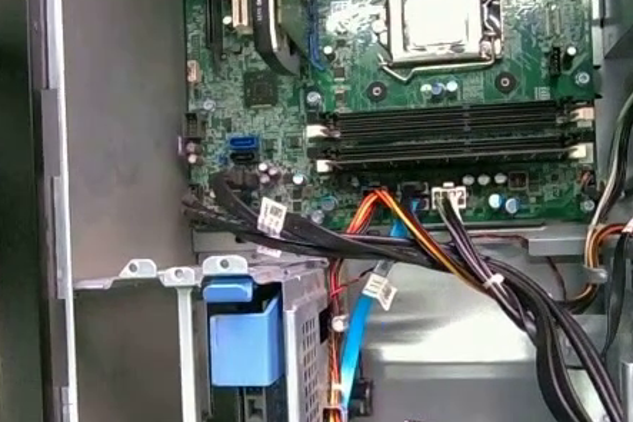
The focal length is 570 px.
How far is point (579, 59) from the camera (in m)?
0.322
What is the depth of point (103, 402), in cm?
25.8
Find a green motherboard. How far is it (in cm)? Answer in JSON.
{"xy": [389, 36], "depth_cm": 33.4}
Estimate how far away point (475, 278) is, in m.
0.278
